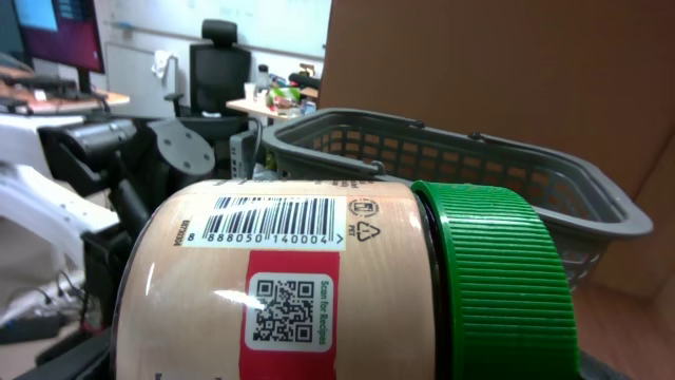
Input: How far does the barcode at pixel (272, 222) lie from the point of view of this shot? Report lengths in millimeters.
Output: It's roughly 71 millimeters from the lens.
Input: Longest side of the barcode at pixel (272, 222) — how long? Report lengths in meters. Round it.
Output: Maybe 0.03 meters.
